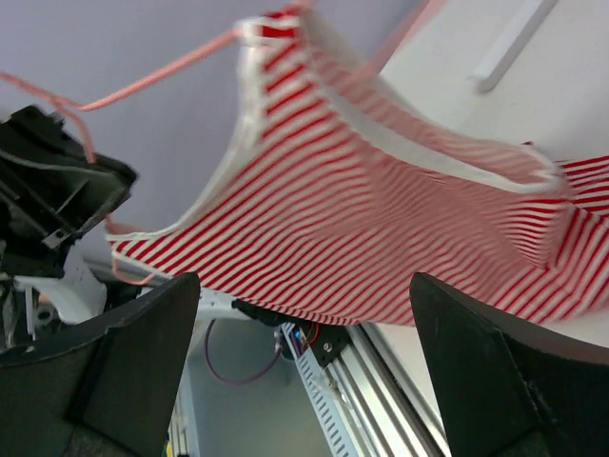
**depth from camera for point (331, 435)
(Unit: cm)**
~52.3 centimeters.

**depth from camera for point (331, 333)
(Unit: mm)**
~586 millimeters.

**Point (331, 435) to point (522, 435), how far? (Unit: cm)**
~51.3 centimeters.

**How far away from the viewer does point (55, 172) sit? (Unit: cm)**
~27.4 centimeters.

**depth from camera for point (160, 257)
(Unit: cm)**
~28.3 centimeters.

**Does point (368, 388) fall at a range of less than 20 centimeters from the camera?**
No.

